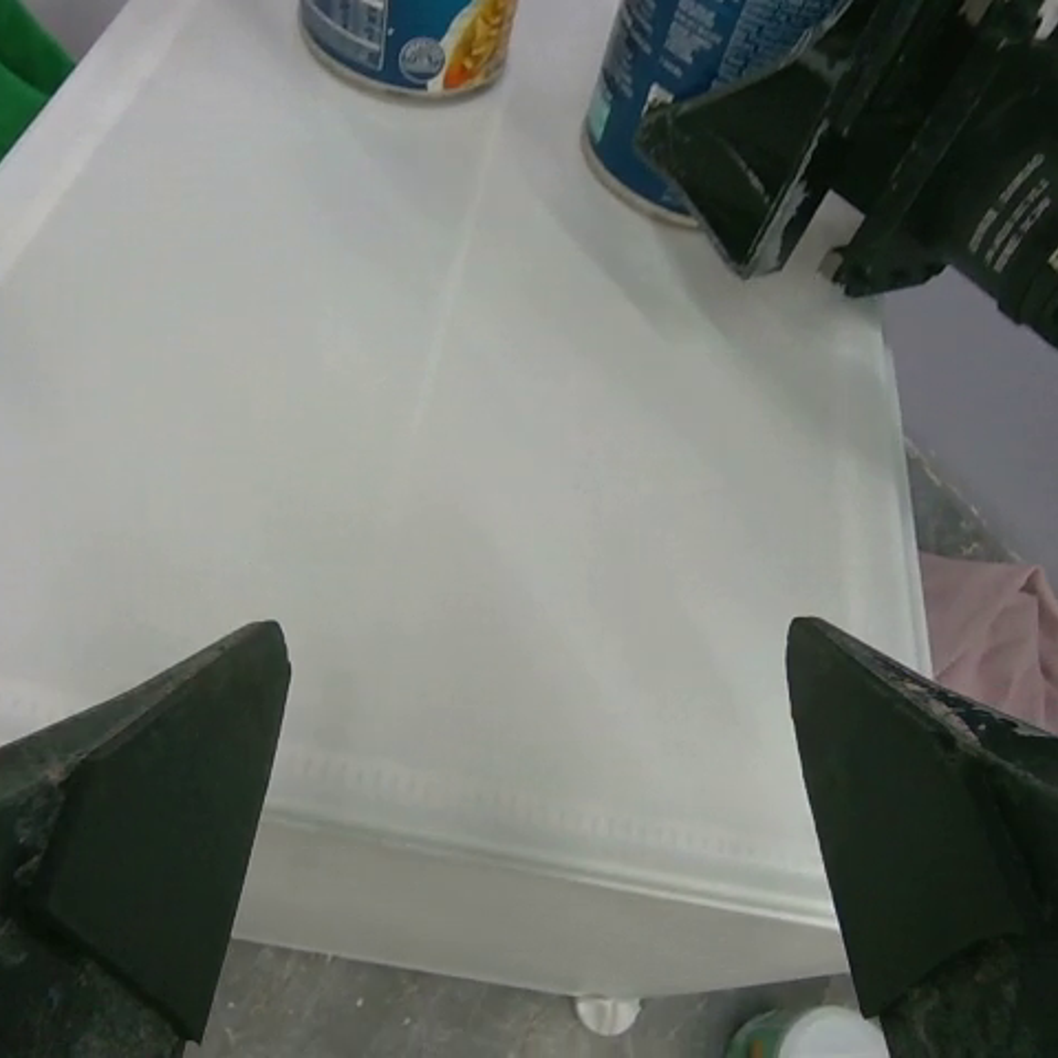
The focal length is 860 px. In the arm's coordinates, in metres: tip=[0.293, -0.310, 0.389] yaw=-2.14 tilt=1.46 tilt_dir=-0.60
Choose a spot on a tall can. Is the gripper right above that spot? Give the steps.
Tall can: at (424, 49)
Going straight down, the gripper lands at: (472, 760)
Offset right in the image ≈ -0.033 m
Offset up in the image ≈ 0.253 m
Image right, in the arm's axes = (cos(yaw), sin(yaw)) = (cos(-2.14), sin(-2.14)) = (-0.539, -0.842)
Image up, in the arm's axes = (-sin(yaw), cos(yaw)) = (0.842, -0.539)
Move = offset right * image right + offset up * image up = -0.033 * (-0.539, -0.842) + 0.253 * (0.842, -0.539) = (0.231, -0.109) m
Goal = tip + move = (0.293, -0.310) + (0.231, -0.109) = (0.524, -0.419) m
Distance to move = sqrt(0.231^2 + (-0.109)^2) = 0.255 m
Lined up (within 0.02 m)? 0.255 >= 0.02, so no
